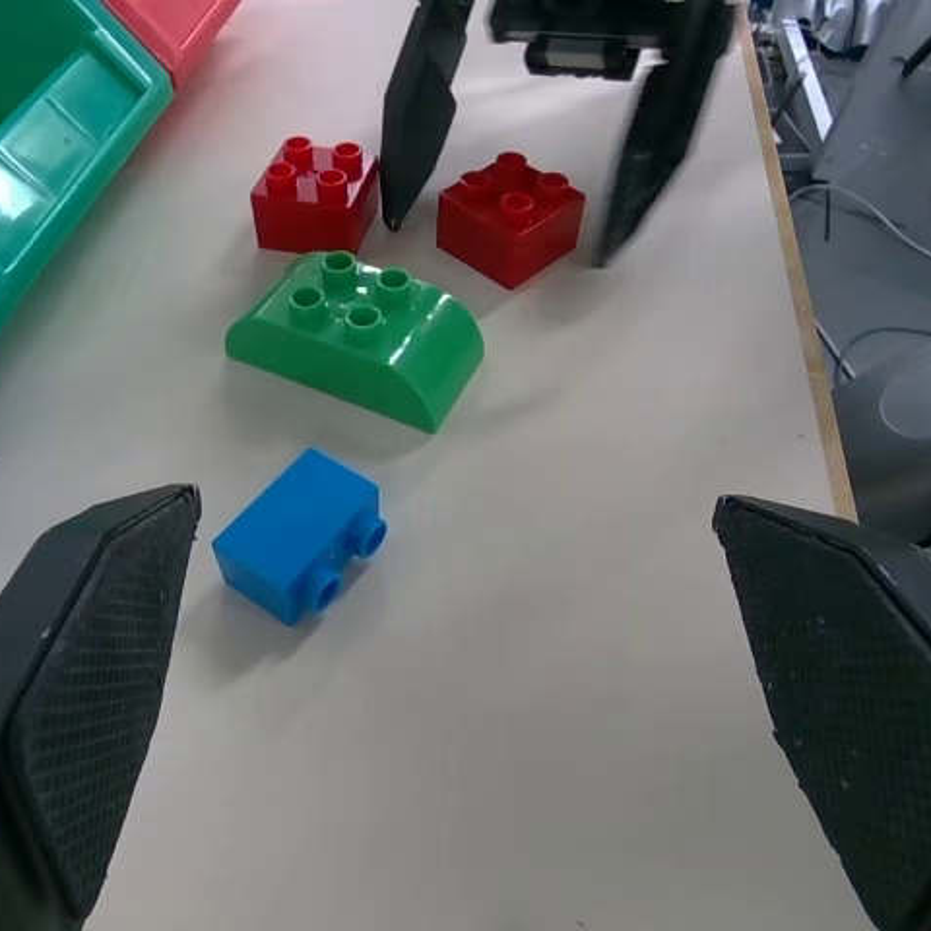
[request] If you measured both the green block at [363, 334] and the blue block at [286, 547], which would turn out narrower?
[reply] The blue block.
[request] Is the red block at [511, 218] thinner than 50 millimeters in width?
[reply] Yes.
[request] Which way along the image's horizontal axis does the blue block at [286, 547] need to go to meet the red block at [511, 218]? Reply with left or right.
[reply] Right.
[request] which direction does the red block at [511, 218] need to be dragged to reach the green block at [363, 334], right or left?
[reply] Left.
